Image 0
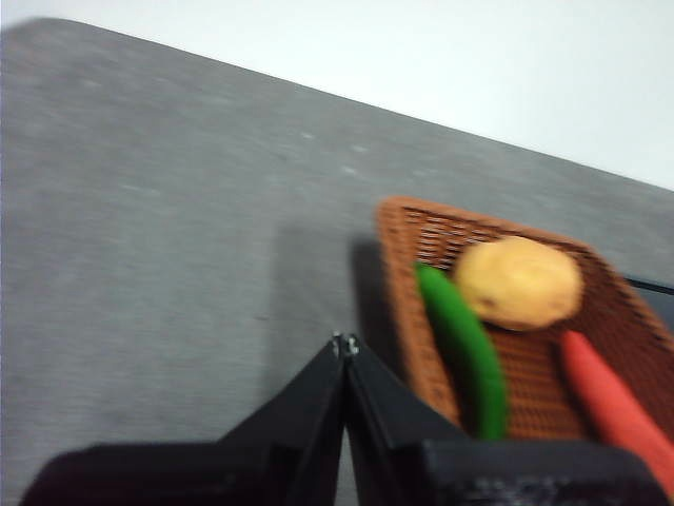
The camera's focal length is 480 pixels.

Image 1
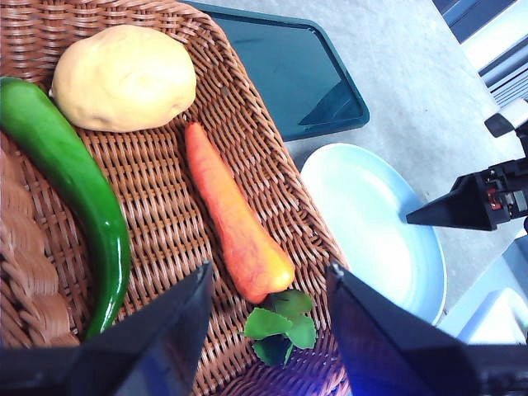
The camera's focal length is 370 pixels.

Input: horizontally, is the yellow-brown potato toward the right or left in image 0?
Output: Right
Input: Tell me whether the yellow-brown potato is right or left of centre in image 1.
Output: Left
